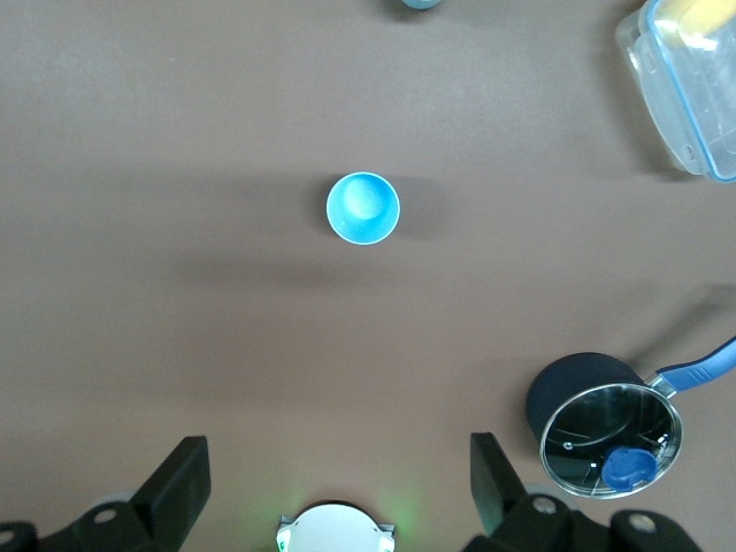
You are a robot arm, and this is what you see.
[INFO] range to point column 614, row 81: 48.9 centimeters
[INFO] point column 355, row 334 camera depth: 60.4 centimeters
[INFO] viewer distance to point column 499, row 346: 60.1 centimeters
[INFO] measured distance point column 51, row 244 to point column 700, row 382: 82.7 centimeters
[INFO] sensor-to-point column 184, row 352 distance: 62.4 centimeters
[INFO] point column 51, row 244 camera range: 57.8 centimeters
[INFO] point column 137, row 28 distance from lens: 49.1 centimeters
